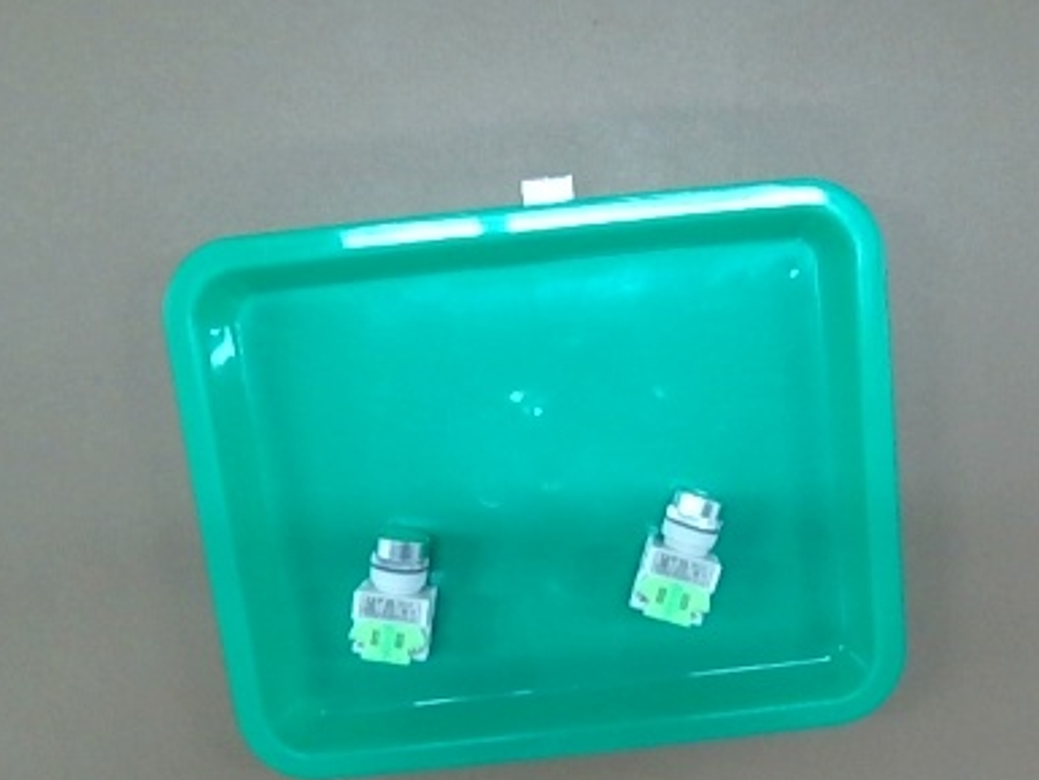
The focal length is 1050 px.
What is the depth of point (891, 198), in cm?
50.2
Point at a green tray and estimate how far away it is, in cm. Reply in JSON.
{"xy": [500, 381], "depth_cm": 51.2}
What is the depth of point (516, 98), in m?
0.487
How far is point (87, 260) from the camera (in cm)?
49.4
